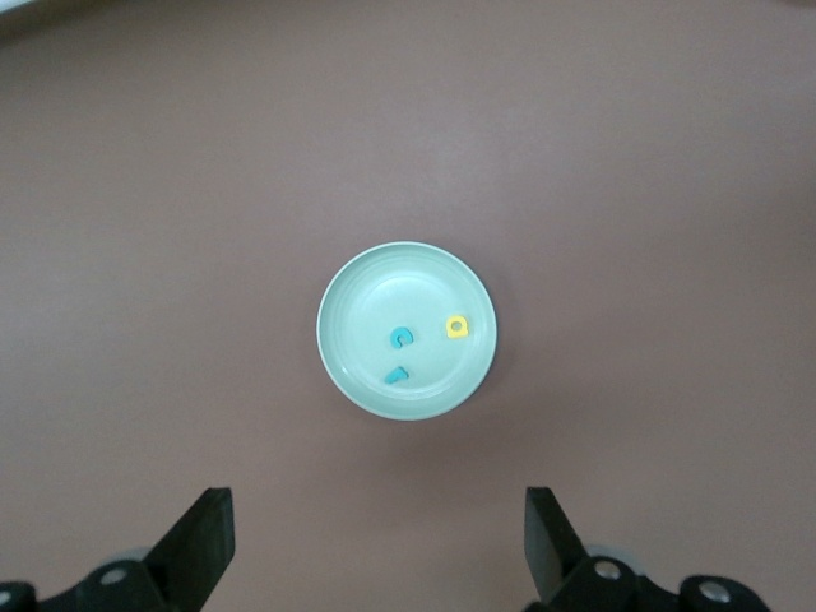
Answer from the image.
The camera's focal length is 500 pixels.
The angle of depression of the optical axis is 82°.
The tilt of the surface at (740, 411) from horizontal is 0°.
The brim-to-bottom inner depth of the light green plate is 19 millimeters.
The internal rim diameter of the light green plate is 185 millimeters.
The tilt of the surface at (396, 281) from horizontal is 3°.
